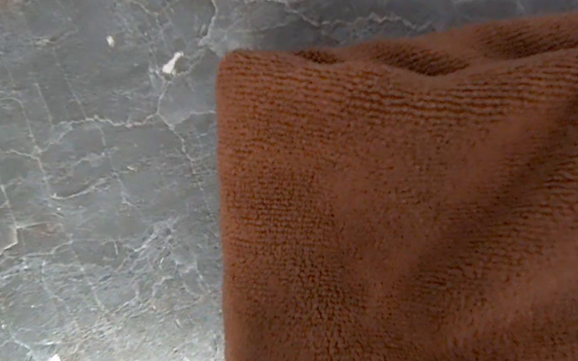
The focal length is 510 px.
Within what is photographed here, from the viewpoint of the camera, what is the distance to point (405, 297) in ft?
0.409

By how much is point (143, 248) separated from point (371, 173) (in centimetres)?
7.4

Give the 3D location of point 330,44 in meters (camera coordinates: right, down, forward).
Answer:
(0.011, -0.035, 0.144)

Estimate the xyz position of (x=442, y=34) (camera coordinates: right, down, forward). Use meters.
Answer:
(0.040, -0.036, 0.136)

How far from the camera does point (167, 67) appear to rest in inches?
5.90

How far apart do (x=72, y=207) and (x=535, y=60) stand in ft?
0.435

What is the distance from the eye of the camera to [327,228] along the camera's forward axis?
0.413 ft

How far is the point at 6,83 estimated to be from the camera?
0.511 ft

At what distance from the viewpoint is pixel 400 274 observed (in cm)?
12.5

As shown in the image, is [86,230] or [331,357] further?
[86,230]

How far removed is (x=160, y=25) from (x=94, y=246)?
2.58 inches

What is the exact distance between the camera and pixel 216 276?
15.1cm

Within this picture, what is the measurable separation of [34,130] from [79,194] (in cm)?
2.3

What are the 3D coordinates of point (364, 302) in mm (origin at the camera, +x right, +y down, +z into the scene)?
(19, 29, 126)

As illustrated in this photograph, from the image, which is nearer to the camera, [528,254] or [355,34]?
[528,254]

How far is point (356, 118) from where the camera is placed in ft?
0.394

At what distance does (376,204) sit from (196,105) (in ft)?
0.200

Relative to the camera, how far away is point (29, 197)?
0.513ft

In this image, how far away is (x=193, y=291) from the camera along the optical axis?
0.498 ft

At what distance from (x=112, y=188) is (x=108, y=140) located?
0.014 metres

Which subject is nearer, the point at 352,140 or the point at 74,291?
the point at 352,140
